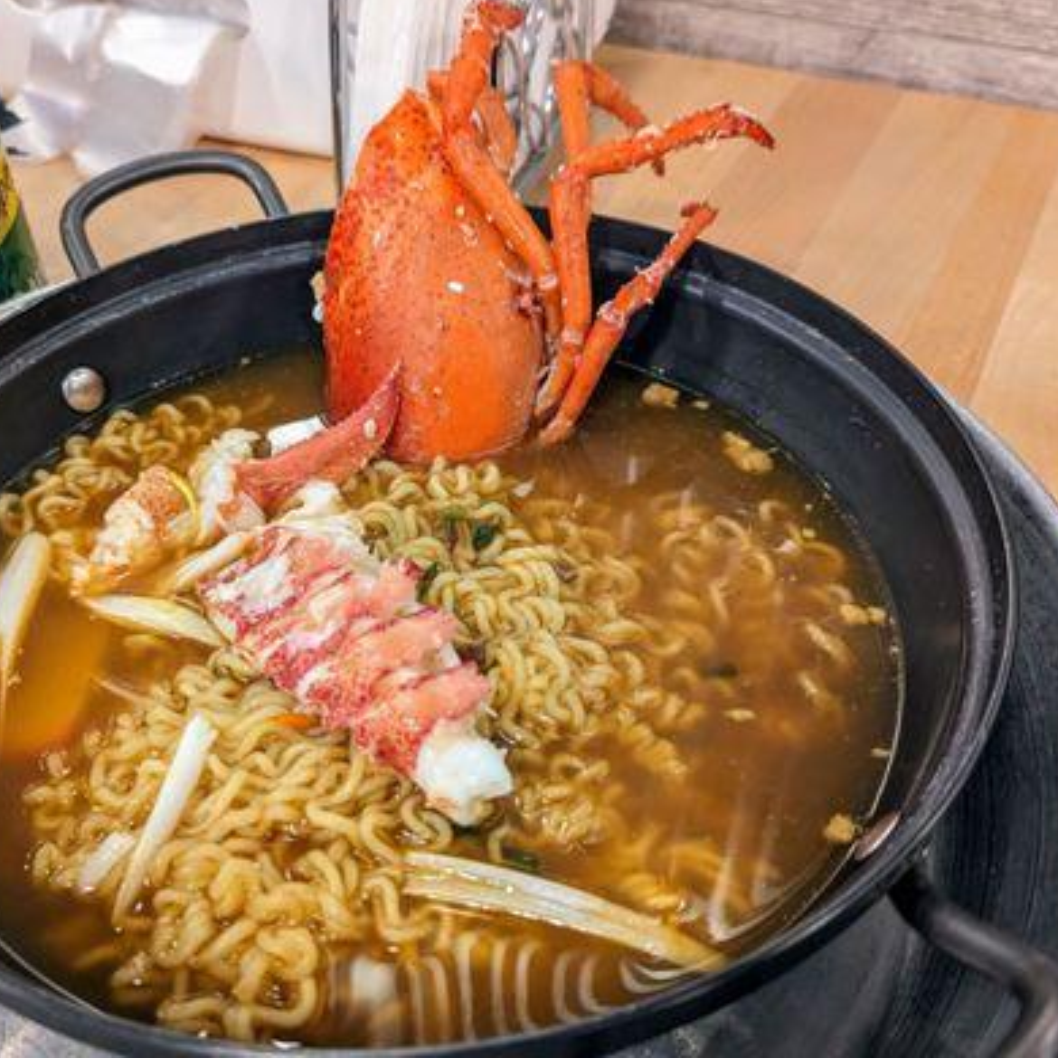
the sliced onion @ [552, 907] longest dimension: 5.8 cm
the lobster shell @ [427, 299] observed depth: 40.5 cm
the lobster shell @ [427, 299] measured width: 4.5 cm
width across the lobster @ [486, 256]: 6.5 cm
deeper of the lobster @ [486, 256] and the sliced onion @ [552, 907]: The lobster
